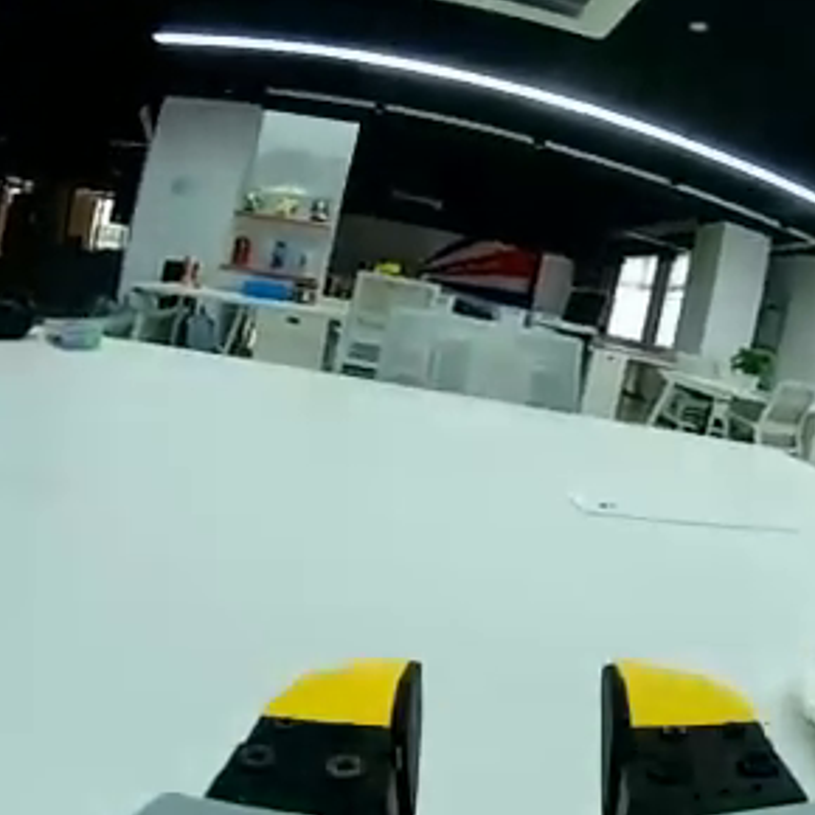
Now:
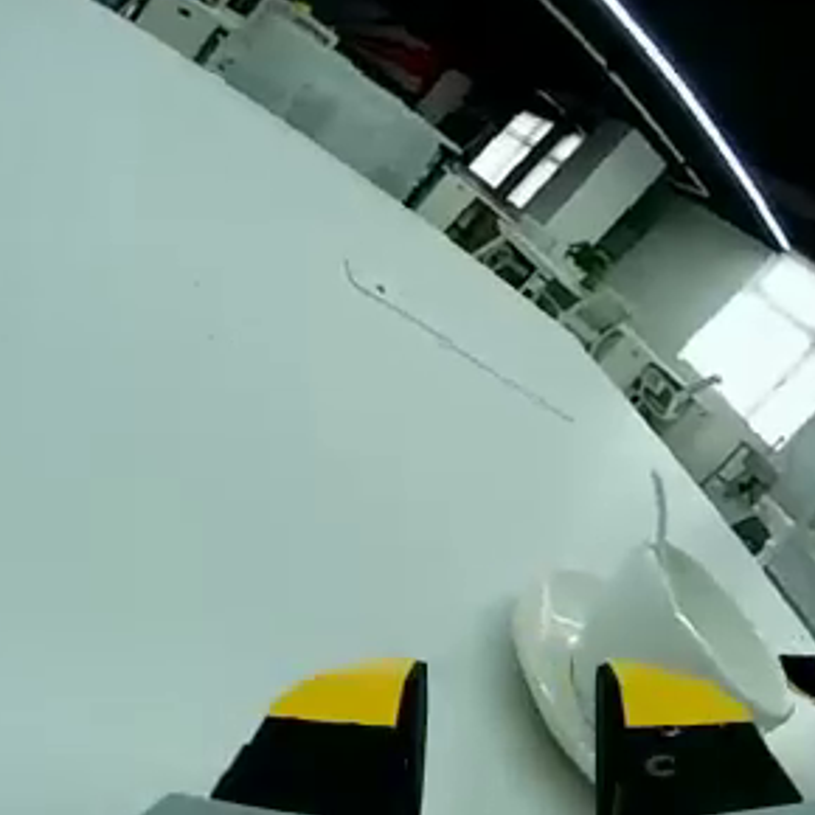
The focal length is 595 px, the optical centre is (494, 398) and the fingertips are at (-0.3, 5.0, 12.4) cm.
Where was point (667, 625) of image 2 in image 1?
out of view
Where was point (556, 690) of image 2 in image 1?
out of view
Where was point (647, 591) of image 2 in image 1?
out of view
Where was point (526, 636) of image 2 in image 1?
[812, 702]
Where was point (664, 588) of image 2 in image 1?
out of view
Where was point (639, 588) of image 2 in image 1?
out of view
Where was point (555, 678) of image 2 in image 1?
out of view
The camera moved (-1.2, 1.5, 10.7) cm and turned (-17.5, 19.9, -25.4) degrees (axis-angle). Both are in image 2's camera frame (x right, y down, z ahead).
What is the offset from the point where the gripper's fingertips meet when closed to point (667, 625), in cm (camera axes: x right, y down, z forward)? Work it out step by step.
Match in image 1: out of view, so can't triangulate
Estimated depth ≈ 18.3 cm
Right of the camera ≈ 5.8 cm
Down from the camera ≈ 7.6 cm
From the fingertips = (right, down, depth) − fingertips = (5.8, 7.6, 18.3) − (-0.3, 5.0, 12.4) = (6.1, 2.6, 5.9) cm
Is that point where the fingertips would close? no
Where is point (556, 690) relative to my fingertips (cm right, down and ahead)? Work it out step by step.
Match in image 1: out of view, so can't triangulate
Estimated depth ≈ 20.5 cm
Right of the camera ≈ 2.3 cm
Down from the camera ≈ 11.1 cm
From the fingertips = (right, down, depth) − fingertips = (2.3, 11.1, 20.5) − (-0.3, 5.0, 12.4) = (2.6, 6.1, 8.1) cm
Is that point where the fingertips would close? no
